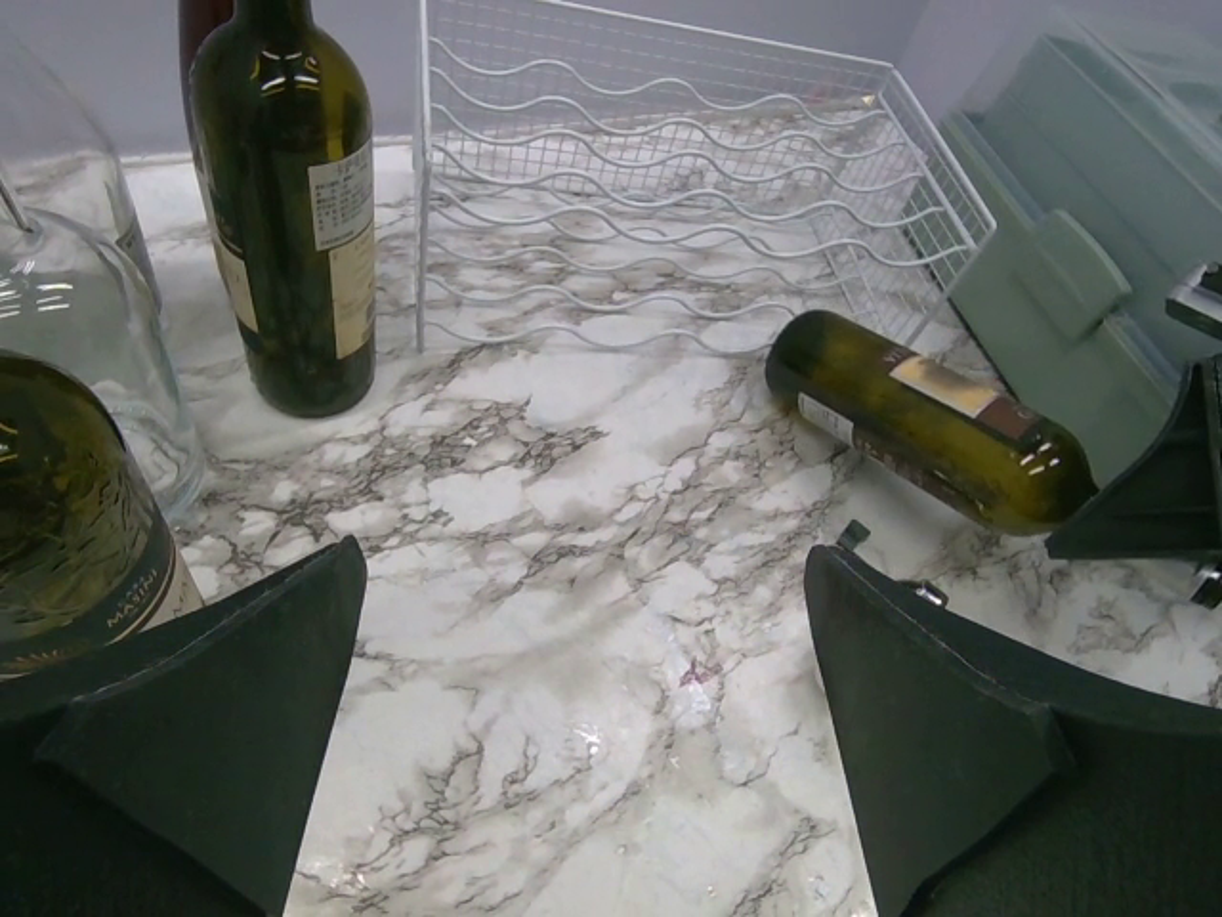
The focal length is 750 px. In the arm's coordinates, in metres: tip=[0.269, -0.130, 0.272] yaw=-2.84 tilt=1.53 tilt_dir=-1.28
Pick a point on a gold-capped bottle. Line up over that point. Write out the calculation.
Gold-capped bottle: at (96, 574)
Spot straight below the gripper: (477, 837)
Error right in the image ~ -0.130 m
Error up in the image ~ 0.033 m
Image right, in the arm's axes = (cos(yaw), sin(yaw)) = (cos(-2.84), sin(-2.84)) = (-0.955, -0.297)
Image up, in the arm's axes = (-sin(yaw), cos(yaw)) = (0.297, -0.955)
Move = error right * image right + error up * image up = -0.130 * (-0.955, -0.297) + 0.033 * (0.297, -0.955) = (0.134, 0.007) m
Goal = tip + move = (0.269, -0.130) + (0.134, 0.007) = (0.403, -0.123) m
Length of the move = sqrt(0.134**2 + 0.007**2) = 0.134 m
Lined up before moving (within 0.02 m)? 0.134 >= 0.02, so no
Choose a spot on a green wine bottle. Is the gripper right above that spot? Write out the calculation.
Green wine bottle: at (277, 90)
Spot straight below the gripper: (477, 837)
Error right in the image ~ -0.126 m
Error up in the image ~ 0.233 m
Image right, in the arm's axes = (cos(yaw), sin(yaw)) = (cos(-2.84), sin(-2.84)) = (-0.955, -0.297)
Image up, in the arm's axes = (-sin(yaw), cos(yaw)) = (0.297, -0.955)
Move = error right * image right + error up * image up = -0.126 * (-0.955, -0.297) + 0.233 * (0.297, -0.955) = (0.190, -0.185) m
Goal = tip + move = (0.269, -0.130) + (0.190, -0.185) = (0.459, -0.315) m
Length of the move = sqrt(0.190**2 + (-0.185)**2) = 0.265 m
Lined up (within 0.02 m)? 0.265 >= 0.02, so no
